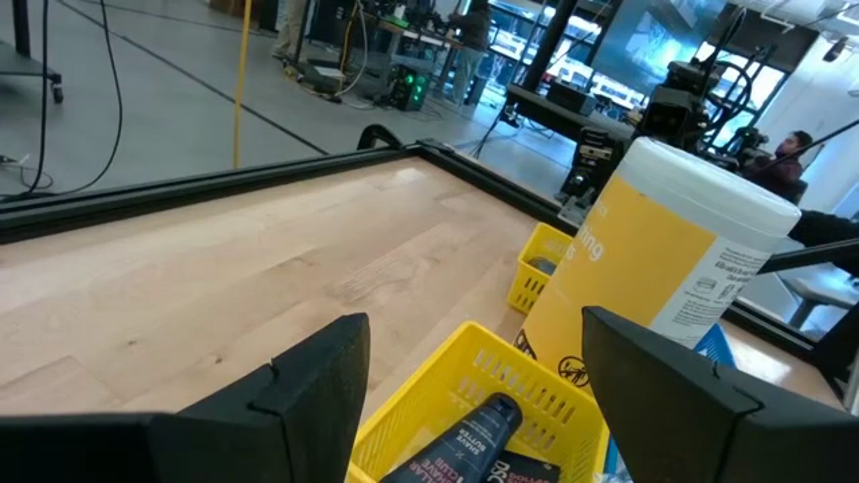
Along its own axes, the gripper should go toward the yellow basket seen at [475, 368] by 0.8 inches to the right and 5.3 inches down.
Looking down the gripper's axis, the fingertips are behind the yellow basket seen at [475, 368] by 6.7 inches.
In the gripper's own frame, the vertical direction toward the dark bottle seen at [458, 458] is down.
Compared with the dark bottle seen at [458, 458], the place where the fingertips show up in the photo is higher.
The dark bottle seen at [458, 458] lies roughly 7.1 inches from the fingertips.
